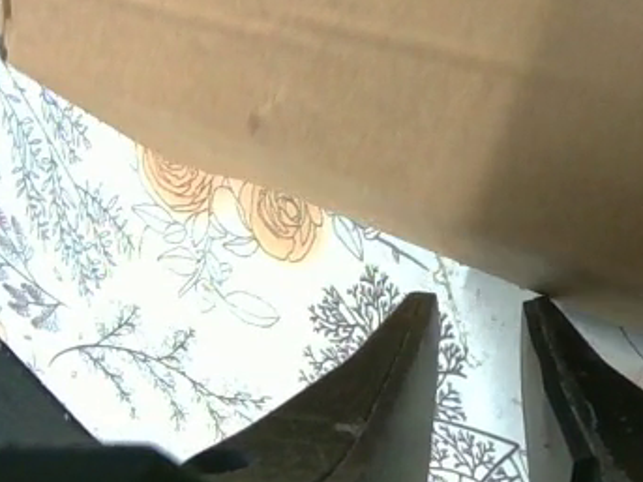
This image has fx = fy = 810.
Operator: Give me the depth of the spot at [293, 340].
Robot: approximately 0.206 metres
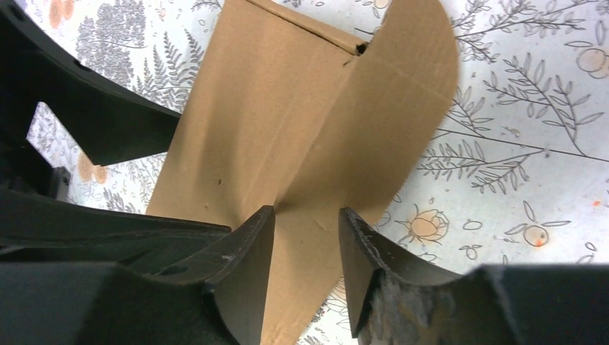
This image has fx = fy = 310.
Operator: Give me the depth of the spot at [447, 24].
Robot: approximately 0.151 metres
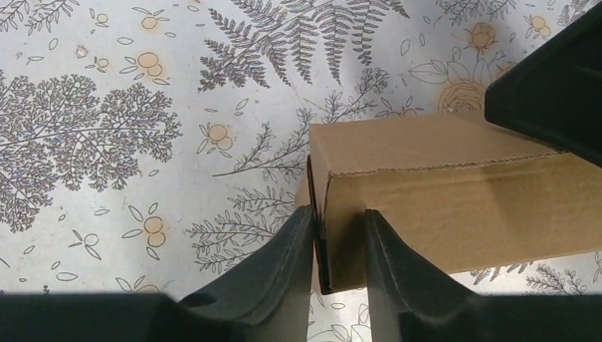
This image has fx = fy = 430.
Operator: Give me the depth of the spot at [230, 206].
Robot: approximately 0.243 metres
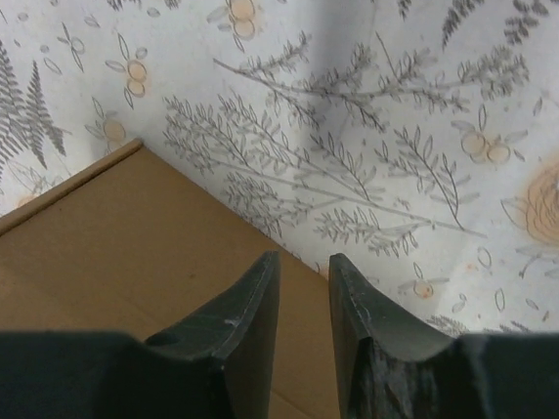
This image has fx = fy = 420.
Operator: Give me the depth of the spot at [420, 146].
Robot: approximately 0.169 metres
